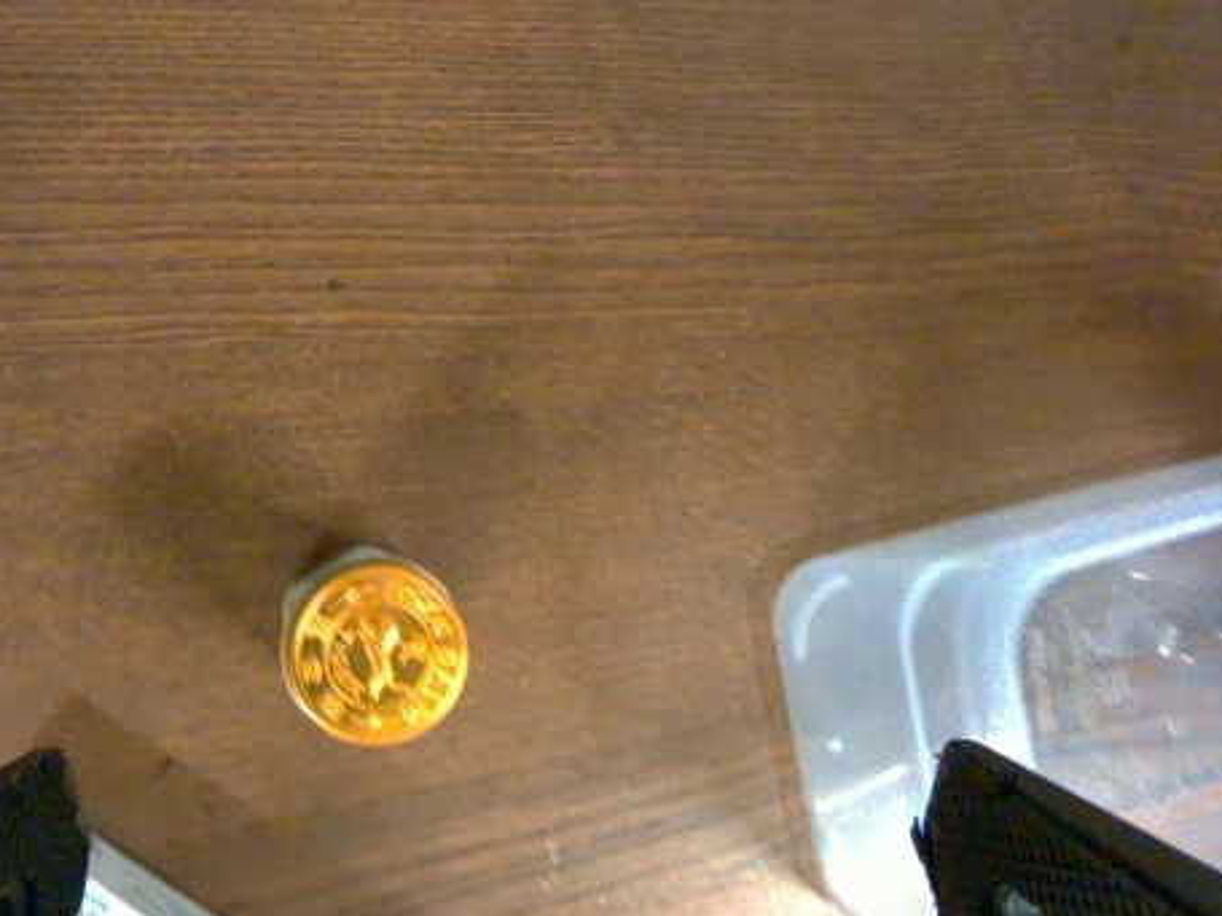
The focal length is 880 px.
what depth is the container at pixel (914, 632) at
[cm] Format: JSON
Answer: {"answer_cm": 28.0}
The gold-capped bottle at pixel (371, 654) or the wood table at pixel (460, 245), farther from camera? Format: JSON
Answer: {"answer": "wood table"}
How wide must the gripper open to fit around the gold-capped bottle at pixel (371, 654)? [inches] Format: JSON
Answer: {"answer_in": 1.6}
